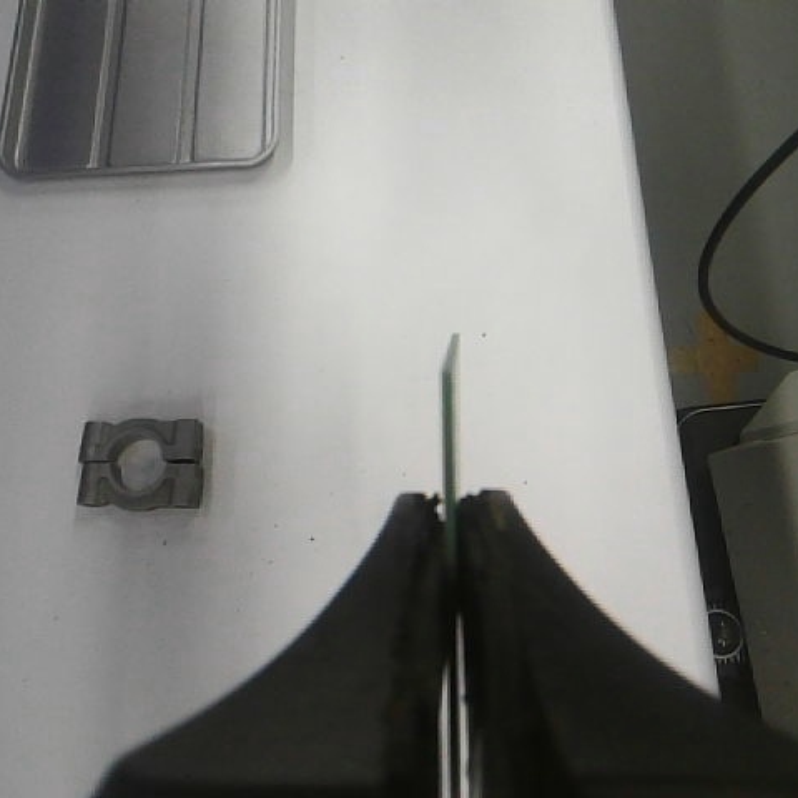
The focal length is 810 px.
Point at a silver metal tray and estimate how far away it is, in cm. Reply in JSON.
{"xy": [123, 87], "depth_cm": 43.5}
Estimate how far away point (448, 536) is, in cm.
10.8
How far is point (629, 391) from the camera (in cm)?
37.0
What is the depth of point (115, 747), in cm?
33.3
